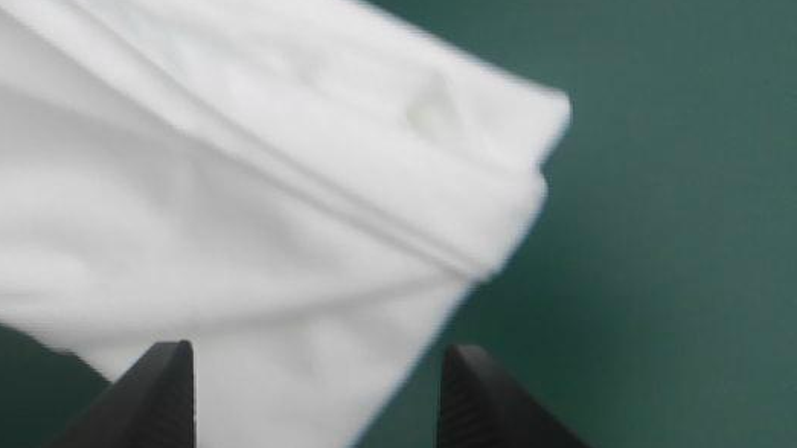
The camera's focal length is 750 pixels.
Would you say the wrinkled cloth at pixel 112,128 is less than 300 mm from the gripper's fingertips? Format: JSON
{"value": true}
